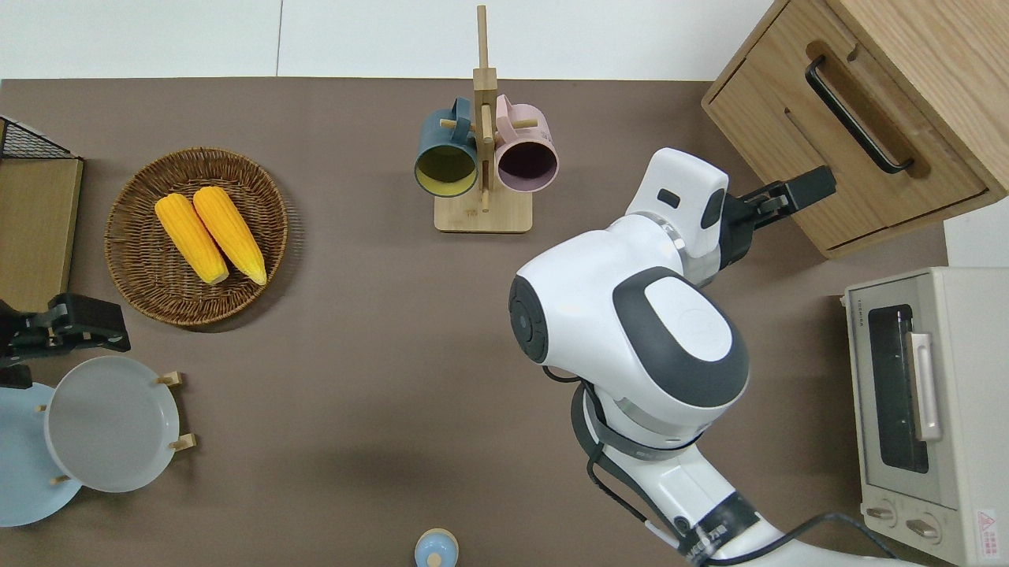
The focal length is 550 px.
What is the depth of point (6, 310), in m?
0.407
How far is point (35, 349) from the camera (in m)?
0.437
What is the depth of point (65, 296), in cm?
43.3
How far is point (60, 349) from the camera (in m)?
0.450
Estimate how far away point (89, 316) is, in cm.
44.9
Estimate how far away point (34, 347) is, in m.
0.437
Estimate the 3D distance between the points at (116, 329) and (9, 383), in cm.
12.0
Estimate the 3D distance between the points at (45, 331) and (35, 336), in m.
0.007
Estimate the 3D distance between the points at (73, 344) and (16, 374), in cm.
9.7
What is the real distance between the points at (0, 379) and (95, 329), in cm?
11.7
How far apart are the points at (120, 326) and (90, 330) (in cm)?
2.8
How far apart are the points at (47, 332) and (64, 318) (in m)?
0.026
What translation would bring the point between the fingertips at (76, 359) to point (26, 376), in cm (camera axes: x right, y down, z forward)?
-3.9, 1.4, -0.9
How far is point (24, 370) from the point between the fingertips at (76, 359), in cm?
4.3
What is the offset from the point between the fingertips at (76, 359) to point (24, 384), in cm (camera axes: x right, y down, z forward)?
-3.6, 2.1, -1.5
